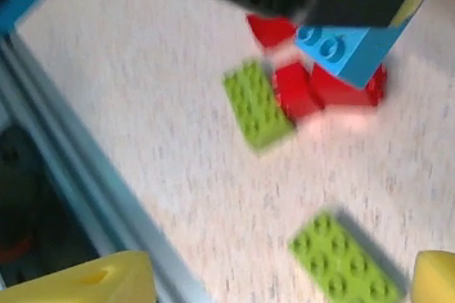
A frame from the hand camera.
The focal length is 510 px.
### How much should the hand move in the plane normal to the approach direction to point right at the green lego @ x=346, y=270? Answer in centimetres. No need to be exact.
Right: 4 centimetres, down: 14 centimetres.

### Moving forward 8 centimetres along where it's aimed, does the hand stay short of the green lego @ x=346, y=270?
Yes.

